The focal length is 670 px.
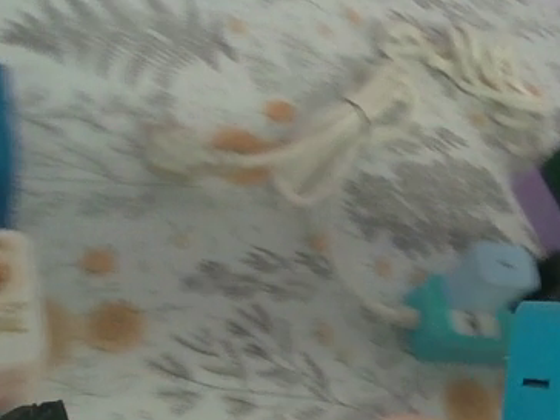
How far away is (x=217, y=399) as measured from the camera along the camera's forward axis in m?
0.361

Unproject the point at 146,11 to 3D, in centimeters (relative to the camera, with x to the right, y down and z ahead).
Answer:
(-9.3, -14.2, 48.8)

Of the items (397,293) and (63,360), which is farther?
(397,293)

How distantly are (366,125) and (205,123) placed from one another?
110 millimetres

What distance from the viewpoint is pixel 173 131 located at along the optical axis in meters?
0.399

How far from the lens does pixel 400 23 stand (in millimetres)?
591

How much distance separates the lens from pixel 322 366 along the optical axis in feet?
1.283

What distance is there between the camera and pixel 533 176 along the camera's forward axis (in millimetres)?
513

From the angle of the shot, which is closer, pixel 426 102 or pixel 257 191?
pixel 257 191

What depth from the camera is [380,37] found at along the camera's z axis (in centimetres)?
57.4

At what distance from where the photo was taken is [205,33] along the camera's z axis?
1.634ft

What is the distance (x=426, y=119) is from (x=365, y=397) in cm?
24.7

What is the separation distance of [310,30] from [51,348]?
1.059 feet

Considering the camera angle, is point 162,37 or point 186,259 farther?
point 162,37

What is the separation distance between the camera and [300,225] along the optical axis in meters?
0.438

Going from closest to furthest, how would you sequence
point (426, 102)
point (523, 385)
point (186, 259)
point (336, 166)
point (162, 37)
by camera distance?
point (523, 385) < point (186, 259) < point (336, 166) < point (162, 37) < point (426, 102)

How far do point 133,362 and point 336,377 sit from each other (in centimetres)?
11.5

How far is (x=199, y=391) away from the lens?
360 mm

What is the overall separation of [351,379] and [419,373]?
0.157 ft

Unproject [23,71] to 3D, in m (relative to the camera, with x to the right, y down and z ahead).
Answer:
(-0.154, -0.085, 0.425)

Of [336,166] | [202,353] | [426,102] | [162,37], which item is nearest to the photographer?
[202,353]

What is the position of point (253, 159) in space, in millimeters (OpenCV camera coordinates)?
(-15, -31, 412)

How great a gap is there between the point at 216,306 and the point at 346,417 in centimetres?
9.7
